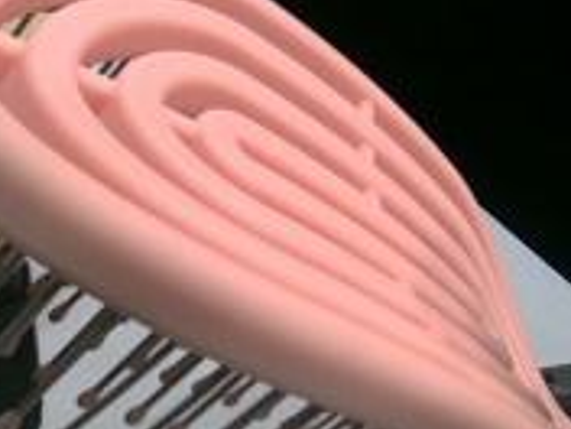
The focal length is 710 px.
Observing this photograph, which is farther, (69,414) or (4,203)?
(69,414)

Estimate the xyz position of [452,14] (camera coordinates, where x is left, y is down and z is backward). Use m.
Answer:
(-0.310, -0.372, -1.360)

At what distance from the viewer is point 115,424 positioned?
23.8 cm

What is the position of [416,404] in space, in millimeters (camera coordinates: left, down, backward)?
(-12, 18, -67)

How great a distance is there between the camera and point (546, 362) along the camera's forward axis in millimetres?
407

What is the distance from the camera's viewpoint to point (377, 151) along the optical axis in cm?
11.4

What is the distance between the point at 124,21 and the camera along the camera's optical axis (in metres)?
0.086

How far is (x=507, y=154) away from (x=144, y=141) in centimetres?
130.2

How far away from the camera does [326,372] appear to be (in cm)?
6.4

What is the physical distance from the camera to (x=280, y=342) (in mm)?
62

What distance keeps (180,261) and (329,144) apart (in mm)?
49

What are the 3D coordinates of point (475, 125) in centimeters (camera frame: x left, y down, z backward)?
(-35.2, -16.5, -134.8)

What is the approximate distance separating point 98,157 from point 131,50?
28mm

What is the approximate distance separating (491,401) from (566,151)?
123.5 cm

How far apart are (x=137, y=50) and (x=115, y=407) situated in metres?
0.184

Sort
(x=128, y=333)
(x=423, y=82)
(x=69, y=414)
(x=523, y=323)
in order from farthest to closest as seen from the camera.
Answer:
(x=423, y=82)
(x=523, y=323)
(x=128, y=333)
(x=69, y=414)

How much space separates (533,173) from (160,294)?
1.288 meters

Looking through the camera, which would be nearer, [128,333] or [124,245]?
[124,245]

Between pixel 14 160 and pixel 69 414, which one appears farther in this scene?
pixel 69 414

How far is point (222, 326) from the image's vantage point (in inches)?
2.40

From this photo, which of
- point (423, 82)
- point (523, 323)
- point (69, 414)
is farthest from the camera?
point (423, 82)

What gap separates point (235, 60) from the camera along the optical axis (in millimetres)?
102

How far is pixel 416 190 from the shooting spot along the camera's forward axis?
0.382 ft
